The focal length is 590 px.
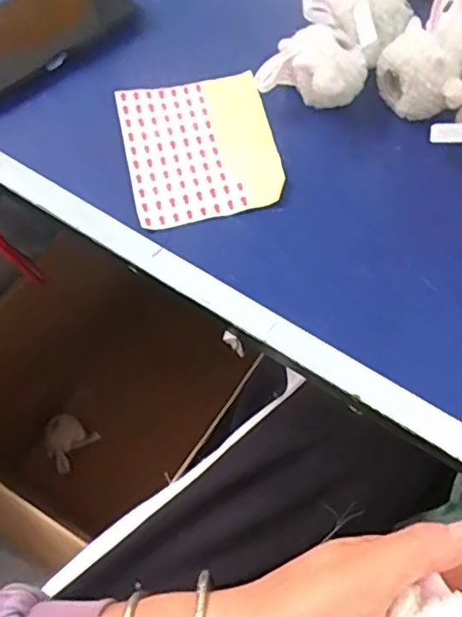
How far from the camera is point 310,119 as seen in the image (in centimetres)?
42.0

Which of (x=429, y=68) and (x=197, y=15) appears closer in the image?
(x=429, y=68)

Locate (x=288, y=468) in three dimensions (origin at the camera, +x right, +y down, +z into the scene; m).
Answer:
(0.038, 0.105, 0.387)

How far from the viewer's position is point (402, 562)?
0.799 ft

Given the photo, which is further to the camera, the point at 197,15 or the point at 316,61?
the point at 197,15

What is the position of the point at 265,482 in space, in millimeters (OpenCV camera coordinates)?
(23, 115, 388)

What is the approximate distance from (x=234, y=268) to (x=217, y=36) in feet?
0.662

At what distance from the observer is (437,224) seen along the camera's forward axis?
1.248ft

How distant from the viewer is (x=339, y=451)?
1.264ft

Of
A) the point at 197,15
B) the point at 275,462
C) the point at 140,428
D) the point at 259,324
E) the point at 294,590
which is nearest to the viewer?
the point at 294,590

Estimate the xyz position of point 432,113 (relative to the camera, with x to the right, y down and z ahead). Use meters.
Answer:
(0.137, -0.131, 0.401)

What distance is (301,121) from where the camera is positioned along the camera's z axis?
419 millimetres

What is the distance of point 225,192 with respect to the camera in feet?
1.294

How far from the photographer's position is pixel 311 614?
0.794 feet

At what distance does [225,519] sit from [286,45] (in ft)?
1.050

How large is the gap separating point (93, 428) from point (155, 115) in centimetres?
55.2

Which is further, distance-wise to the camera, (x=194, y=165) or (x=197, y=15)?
(x=197, y=15)

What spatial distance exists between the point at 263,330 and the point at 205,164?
13.0 centimetres

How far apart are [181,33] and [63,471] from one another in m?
0.617

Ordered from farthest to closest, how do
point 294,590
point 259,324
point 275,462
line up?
point 275,462 > point 259,324 > point 294,590

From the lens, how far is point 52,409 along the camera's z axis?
32.29 inches

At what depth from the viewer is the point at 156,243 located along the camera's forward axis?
377mm

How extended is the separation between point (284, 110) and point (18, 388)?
52.3 centimetres
